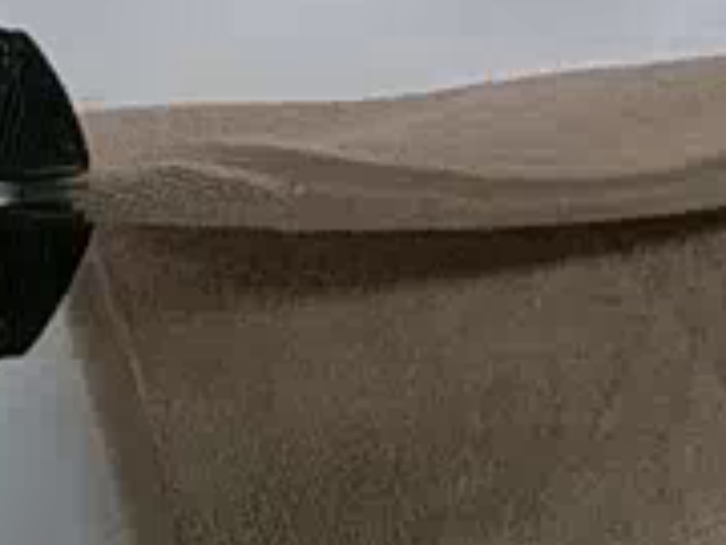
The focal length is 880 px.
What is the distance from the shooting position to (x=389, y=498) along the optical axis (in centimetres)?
24.8

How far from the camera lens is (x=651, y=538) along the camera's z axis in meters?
0.252

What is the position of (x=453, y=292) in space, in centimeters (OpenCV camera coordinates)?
(3.1, 0.6, 29.7)

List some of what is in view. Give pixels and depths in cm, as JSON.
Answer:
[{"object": "towel", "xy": [433, 397], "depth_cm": 27.0}]

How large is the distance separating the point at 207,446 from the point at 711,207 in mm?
218

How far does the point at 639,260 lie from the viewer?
322 millimetres

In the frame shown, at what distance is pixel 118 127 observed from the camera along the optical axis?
1.051 ft

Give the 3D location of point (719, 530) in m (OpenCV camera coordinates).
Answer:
(0.103, 0.074, 0.257)

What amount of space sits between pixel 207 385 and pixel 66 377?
4.2 centimetres

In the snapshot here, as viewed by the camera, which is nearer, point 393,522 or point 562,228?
point 393,522

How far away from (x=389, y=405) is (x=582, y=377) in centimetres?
6.6

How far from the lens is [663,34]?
457 mm

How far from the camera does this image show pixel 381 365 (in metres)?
0.274

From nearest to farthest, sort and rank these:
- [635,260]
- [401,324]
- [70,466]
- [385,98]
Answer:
1. [70,466]
2. [401,324]
3. [635,260]
4. [385,98]

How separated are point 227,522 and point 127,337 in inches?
2.53

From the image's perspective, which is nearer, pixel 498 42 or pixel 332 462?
pixel 332 462

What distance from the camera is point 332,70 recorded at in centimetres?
38.1

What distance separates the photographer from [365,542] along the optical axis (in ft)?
0.786
